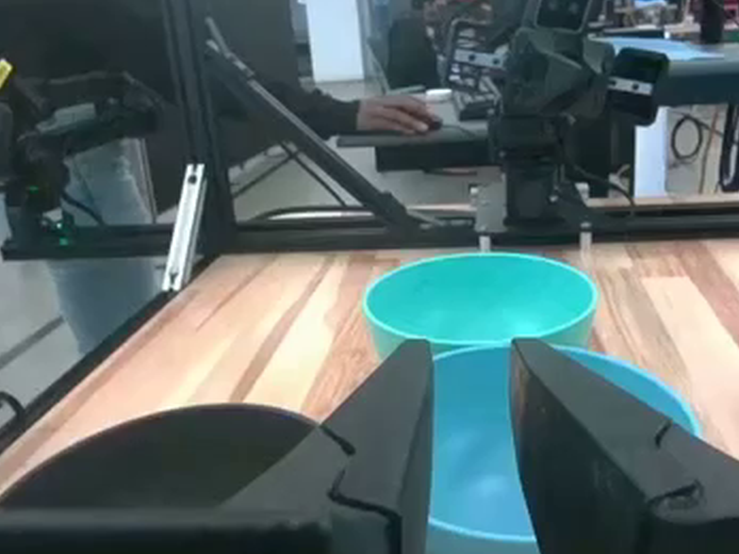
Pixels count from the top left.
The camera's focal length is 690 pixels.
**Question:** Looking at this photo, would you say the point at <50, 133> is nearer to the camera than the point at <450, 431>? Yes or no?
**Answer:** No

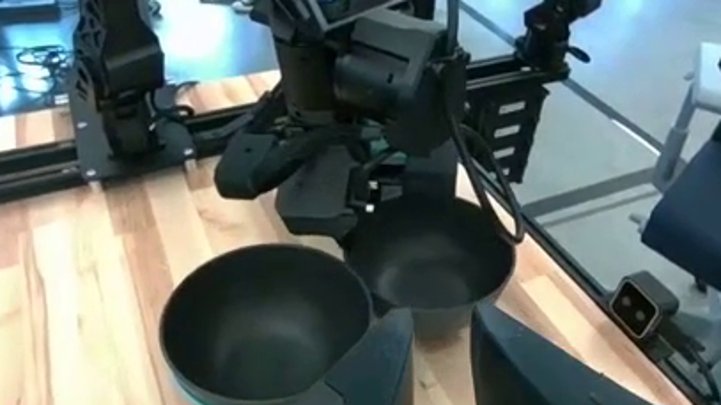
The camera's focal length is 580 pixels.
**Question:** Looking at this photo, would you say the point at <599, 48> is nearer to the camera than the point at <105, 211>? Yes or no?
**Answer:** No

